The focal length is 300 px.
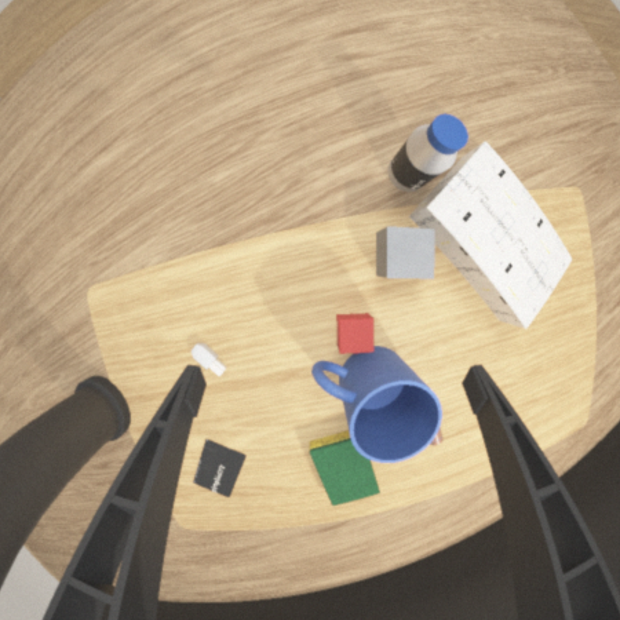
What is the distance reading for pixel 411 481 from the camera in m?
0.343

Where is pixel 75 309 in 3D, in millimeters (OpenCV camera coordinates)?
(-308, 3, 314)

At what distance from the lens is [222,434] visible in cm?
33.3

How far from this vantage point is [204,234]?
0.301 meters

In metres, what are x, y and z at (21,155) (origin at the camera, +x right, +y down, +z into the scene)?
(-0.467, -0.242, 0.279)

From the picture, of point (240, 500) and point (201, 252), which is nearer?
point (201, 252)

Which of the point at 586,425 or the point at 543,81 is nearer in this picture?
the point at 543,81

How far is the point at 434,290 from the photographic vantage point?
1.007ft

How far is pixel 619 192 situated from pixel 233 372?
0.653 meters

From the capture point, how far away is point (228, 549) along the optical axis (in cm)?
36.8

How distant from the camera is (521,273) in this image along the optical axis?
0.250 meters

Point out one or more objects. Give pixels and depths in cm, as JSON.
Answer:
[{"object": "card", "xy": [218, 467], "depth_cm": 33.9}, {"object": "plug", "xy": [208, 358], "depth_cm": 30.5}, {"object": "block", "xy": [356, 332], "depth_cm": 28.0}, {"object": "box", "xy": [495, 236], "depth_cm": 24.5}, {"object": "bottle", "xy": [427, 153], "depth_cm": 20.2}, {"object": "mug", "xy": [389, 412], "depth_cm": 30.4}]

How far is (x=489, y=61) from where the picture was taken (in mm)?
262

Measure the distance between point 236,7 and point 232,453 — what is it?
59.3 centimetres

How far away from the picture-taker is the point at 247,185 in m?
0.294

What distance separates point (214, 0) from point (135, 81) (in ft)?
0.554

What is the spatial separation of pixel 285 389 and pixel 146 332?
173mm

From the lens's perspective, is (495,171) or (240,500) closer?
(495,171)
